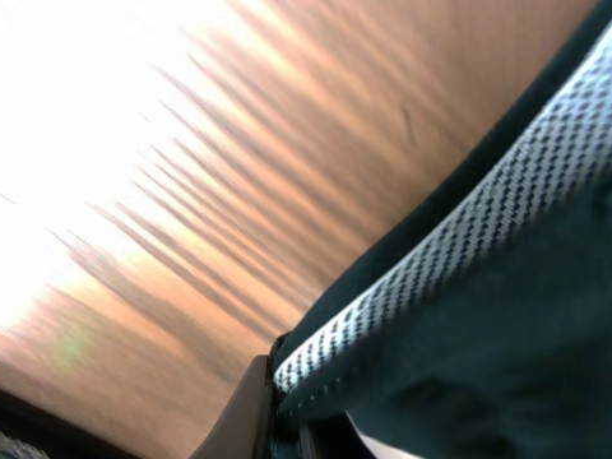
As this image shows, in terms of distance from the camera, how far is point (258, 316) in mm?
165

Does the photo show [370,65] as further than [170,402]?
No

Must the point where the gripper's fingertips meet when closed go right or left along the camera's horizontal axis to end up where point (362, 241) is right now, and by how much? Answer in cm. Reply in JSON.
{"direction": "right", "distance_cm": 2.5}

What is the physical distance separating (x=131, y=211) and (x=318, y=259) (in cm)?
6.9

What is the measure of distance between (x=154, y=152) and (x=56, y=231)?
54mm

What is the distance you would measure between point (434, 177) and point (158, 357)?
13.7cm

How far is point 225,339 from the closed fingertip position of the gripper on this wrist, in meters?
0.08

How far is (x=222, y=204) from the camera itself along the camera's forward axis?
142mm

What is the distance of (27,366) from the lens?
0.619 ft

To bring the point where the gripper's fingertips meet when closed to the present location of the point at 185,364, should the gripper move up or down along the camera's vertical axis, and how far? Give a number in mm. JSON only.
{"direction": "down", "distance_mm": 26}

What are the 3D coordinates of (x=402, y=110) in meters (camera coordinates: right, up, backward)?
(0.029, 0.035, -0.124)

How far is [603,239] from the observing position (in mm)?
146

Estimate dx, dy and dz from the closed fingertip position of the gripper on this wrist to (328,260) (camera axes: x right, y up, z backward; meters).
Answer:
(0.013, 0.023, -0.056)

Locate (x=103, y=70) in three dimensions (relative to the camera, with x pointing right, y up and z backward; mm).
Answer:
(-62, 48, -123)

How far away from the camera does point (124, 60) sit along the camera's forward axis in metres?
0.12

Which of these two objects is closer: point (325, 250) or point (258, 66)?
point (258, 66)

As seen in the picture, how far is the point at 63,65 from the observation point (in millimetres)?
123

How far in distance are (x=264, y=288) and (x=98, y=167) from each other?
0.07 metres

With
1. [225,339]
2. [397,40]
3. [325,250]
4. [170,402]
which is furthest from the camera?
[170,402]

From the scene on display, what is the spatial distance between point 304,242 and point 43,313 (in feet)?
0.39

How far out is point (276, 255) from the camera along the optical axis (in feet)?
0.49

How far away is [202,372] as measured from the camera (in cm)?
18.2

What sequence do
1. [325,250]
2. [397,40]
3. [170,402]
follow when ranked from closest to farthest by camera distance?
[397,40] → [325,250] → [170,402]

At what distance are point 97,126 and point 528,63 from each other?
0.430 feet

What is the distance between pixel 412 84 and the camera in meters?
0.12

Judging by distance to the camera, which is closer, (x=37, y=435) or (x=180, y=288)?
(x=180, y=288)

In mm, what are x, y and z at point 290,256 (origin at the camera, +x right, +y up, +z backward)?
(-6, -10, -151)
